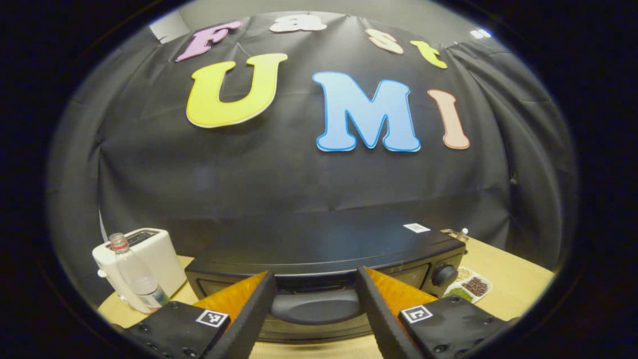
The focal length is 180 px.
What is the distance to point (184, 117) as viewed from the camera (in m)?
0.425

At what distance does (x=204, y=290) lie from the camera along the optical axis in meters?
0.134

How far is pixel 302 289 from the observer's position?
0.140 meters

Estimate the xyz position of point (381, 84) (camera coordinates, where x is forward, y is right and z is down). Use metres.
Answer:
(0.546, 0.234, -0.404)

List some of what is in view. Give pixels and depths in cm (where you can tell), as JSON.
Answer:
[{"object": "clear plastic bottle", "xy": [133, 275]}, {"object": "white toaster", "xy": [147, 258]}, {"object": "black electric oven", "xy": [321, 255], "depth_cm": 18.1}]

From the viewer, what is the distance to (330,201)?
495 mm

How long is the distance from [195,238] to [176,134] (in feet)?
1.267

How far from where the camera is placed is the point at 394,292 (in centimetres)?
8.9

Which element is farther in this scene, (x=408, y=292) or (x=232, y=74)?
(x=232, y=74)

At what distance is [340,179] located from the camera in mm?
501

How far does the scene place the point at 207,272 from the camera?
0.132 metres

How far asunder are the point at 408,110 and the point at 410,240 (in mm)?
552

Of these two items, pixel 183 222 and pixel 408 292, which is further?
pixel 183 222

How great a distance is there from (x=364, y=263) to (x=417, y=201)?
1.533ft

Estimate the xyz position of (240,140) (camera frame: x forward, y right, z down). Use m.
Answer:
(0.466, -0.221, -0.131)

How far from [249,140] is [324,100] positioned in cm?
26.5

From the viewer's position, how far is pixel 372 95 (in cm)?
53.5

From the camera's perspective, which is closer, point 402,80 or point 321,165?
point 321,165
